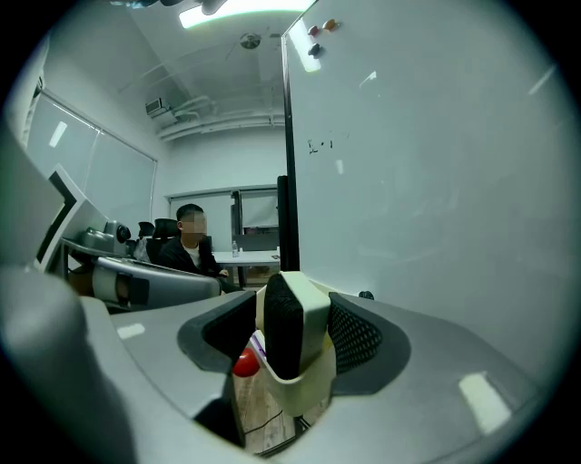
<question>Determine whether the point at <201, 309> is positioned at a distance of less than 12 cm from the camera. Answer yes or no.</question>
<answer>Yes</answer>
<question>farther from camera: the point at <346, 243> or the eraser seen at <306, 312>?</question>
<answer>The point at <346, 243></answer>
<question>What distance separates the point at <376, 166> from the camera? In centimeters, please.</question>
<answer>10.7 cm</answer>
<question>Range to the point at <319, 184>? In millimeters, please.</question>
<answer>170 mm</answer>
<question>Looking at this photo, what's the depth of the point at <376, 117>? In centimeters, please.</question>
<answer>9.7 cm</answer>
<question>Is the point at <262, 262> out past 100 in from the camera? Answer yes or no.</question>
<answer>No</answer>
